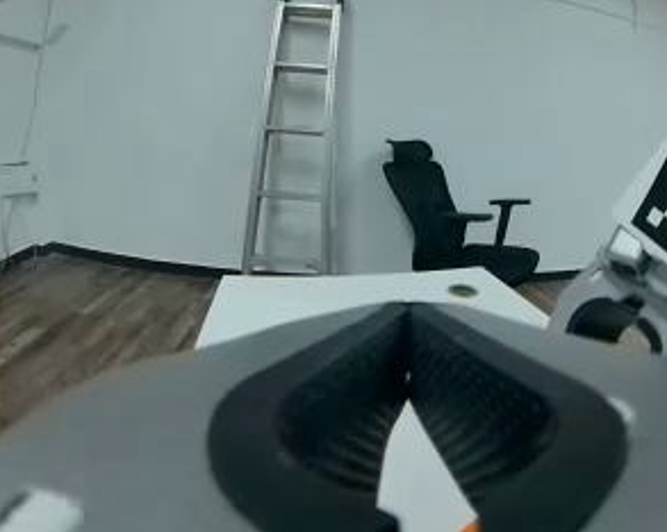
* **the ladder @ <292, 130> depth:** 1.63 metres
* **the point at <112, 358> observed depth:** 1.41 metres
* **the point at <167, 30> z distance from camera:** 1.56 metres
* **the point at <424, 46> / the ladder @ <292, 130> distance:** 0.90 metres
